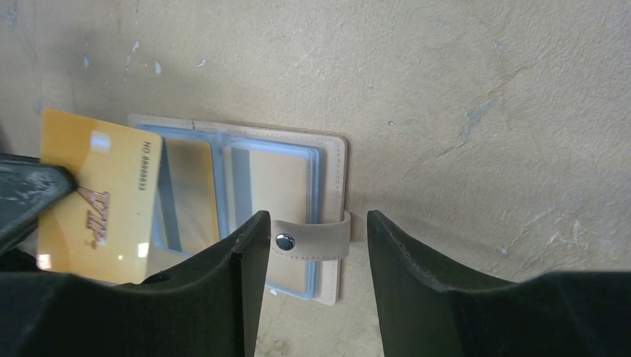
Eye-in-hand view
The lateral move that lines the hand up with the gold card located at x=95, y=227 is 4.4 in left.
The horizontal offset in the image from the tool tip to the card holder located at x=270, y=170 is 1.1 in left.
The approach depth from the fingertips to the card holder located at x=270, y=170 is about 1.6 in.
